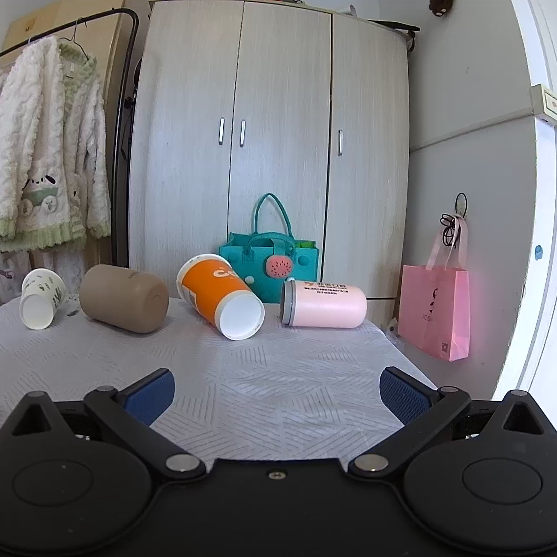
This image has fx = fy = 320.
the pink cup seen at <309, 304> real width	5.8 cm
est. length of the pink cup seen at <309, 304>	11.9 cm
deeper object, the wardrobe seen at <256, 97> vs the pink cup seen at <309, 304>	The wardrobe
camera range to the pink bag seen at <435, 294>	92.1 cm
the teal bag seen at <268, 258> camera range	92.9 cm
